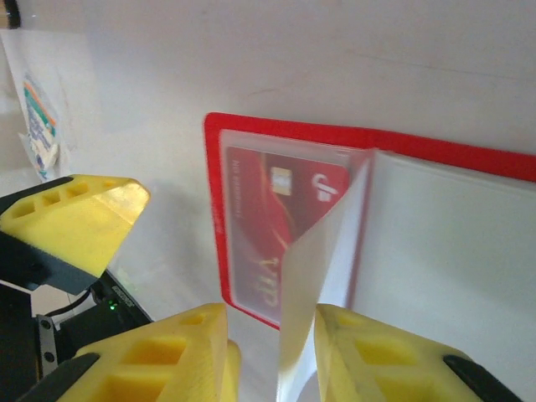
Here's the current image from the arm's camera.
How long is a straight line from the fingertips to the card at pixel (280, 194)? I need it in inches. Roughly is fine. About 2 inches
